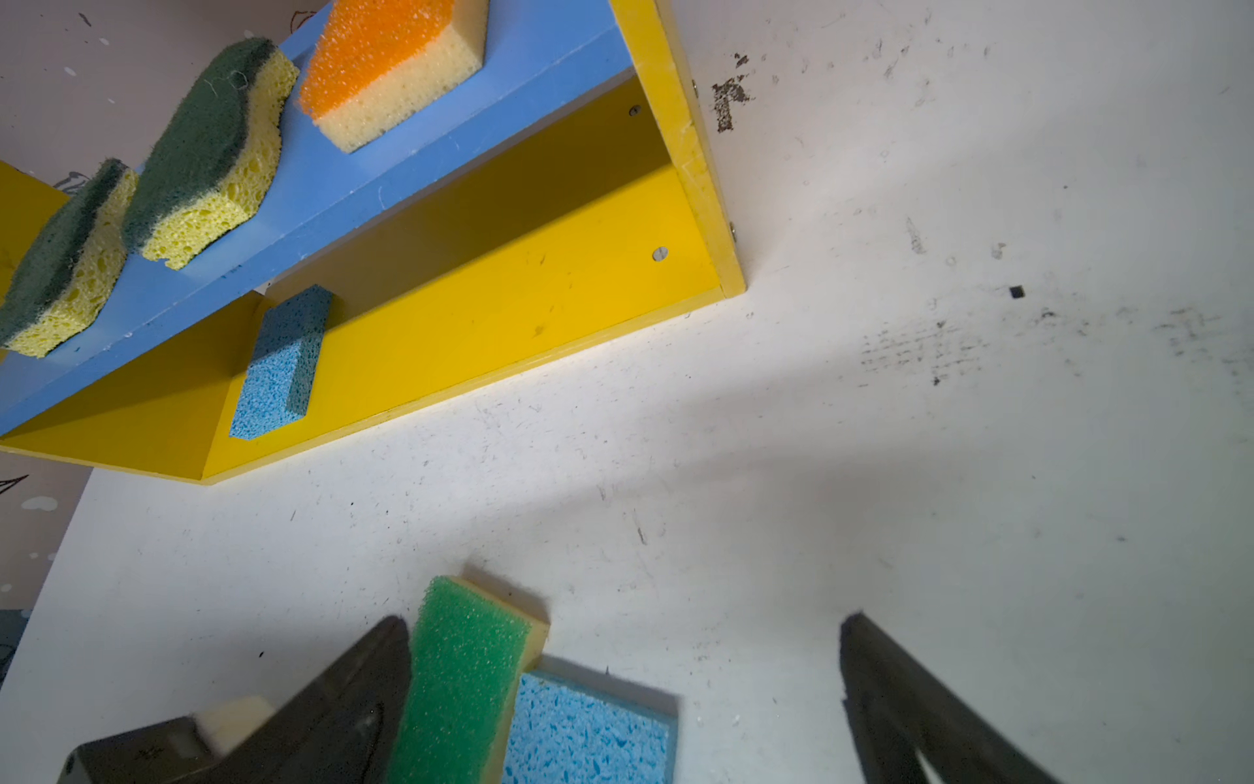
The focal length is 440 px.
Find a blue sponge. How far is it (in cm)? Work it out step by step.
Position in the image: (276, 390)
Edges: (264, 434), (305, 289)
Size in pixels = √((305 − 264)² + (434 − 289)²) = 151 px
Actual size ≈ 12.6 cm
Distance from the camera = focal length × actual size / size in pixels = 440 × 12.6 / 151 = 36.7 cm
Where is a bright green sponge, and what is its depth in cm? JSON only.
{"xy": [477, 643], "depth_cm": 21.8}
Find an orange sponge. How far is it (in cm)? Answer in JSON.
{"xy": [398, 50], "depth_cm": 15.0}
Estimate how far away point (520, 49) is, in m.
0.148
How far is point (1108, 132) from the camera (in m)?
0.196
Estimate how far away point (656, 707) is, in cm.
19.3
